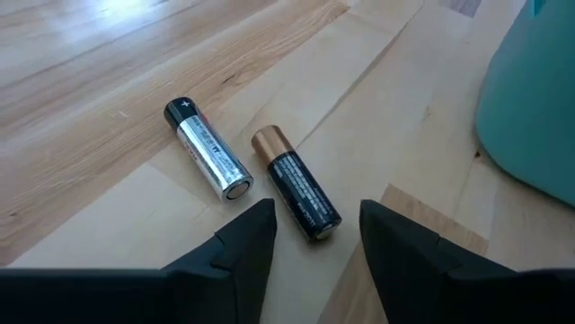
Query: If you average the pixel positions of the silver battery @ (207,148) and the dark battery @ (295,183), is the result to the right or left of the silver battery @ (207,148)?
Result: right
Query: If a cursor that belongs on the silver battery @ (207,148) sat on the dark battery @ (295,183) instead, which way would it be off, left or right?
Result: right
